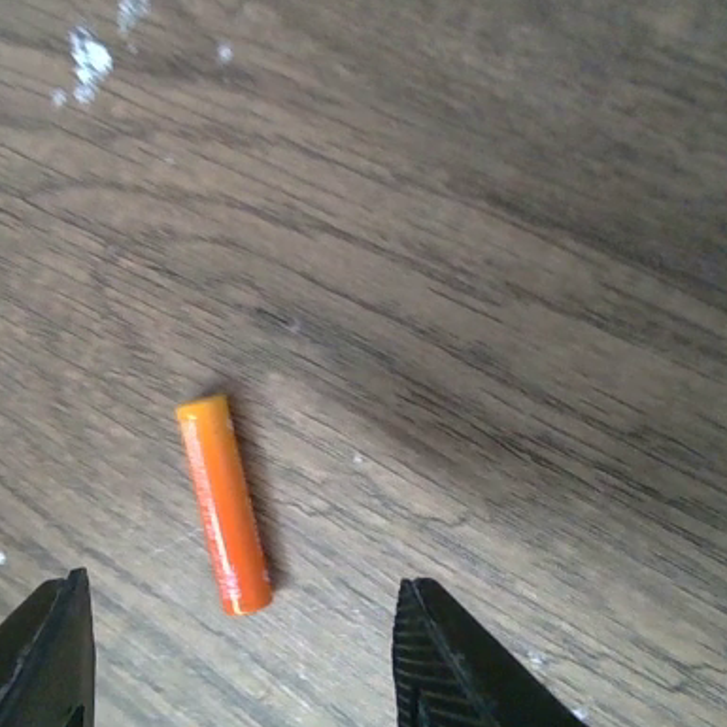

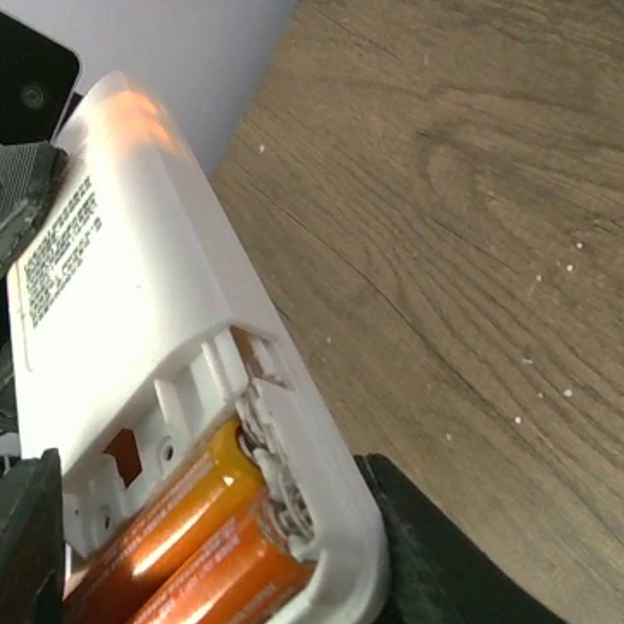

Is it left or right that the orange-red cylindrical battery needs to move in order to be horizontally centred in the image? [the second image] right
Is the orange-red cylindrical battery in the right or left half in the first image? left
